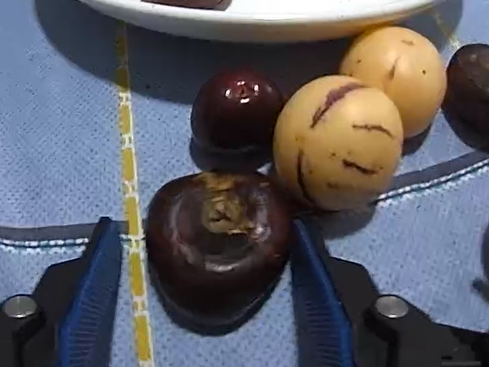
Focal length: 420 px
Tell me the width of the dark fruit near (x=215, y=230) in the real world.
Best guess: 0.039 meters.
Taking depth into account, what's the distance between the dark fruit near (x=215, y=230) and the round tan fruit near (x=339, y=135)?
Close to 0.041 meters.
